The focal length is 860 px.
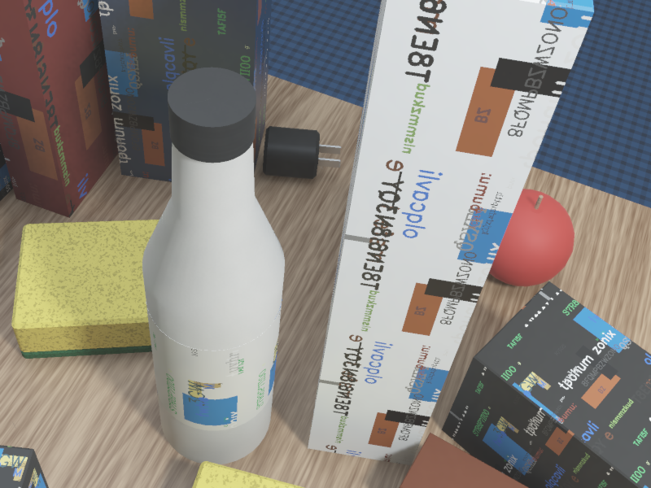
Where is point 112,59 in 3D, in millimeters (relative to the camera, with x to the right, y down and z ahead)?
(-123, -106, 498)

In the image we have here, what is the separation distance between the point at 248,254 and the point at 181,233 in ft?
0.090

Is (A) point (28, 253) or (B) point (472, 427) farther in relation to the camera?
(A) point (28, 253)

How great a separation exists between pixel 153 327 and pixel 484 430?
0.601 ft

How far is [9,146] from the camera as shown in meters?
0.514

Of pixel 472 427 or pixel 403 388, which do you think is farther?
pixel 472 427

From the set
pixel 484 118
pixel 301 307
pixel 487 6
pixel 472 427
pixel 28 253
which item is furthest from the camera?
pixel 301 307

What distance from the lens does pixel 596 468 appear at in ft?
1.305

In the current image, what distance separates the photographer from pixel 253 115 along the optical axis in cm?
29.5

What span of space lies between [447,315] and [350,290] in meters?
0.042

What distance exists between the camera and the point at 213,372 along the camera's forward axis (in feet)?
1.246

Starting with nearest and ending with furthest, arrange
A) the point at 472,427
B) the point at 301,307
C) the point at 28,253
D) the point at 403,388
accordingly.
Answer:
the point at 403,388, the point at 472,427, the point at 28,253, the point at 301,307

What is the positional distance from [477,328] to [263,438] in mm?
149

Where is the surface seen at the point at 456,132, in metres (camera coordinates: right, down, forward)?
(0.042, -0.036, 0.276)

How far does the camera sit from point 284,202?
573 mm

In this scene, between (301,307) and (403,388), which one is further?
(301,307)

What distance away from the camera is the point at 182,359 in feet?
1.233

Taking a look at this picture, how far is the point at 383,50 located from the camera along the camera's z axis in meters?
0.254

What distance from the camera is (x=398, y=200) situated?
0.304 meters

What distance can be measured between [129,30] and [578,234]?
0.317 m

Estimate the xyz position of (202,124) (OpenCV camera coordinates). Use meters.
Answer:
(-0.041, -0.039, 0.285)

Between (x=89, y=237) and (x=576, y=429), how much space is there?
11.22 inches

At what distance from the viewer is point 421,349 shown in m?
0.375
